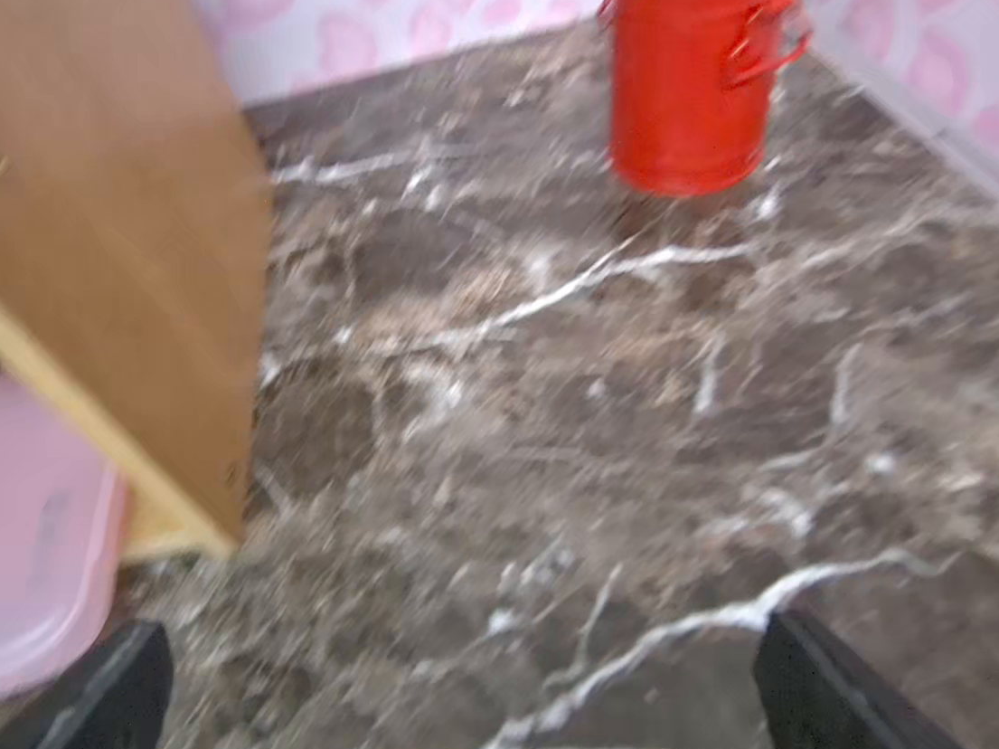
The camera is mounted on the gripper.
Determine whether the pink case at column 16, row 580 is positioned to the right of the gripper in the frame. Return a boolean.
false

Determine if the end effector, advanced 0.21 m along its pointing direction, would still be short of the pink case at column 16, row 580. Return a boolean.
false

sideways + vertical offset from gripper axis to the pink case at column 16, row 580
left by 0.169 m and down by 0.104 m

